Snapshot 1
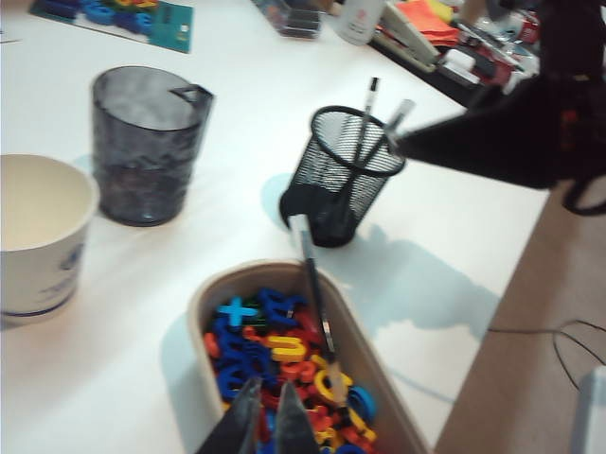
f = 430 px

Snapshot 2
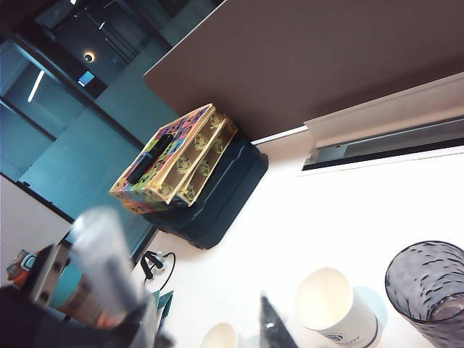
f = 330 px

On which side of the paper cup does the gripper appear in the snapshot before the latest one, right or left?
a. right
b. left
a. right
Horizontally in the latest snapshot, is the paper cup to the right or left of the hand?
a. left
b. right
b. right
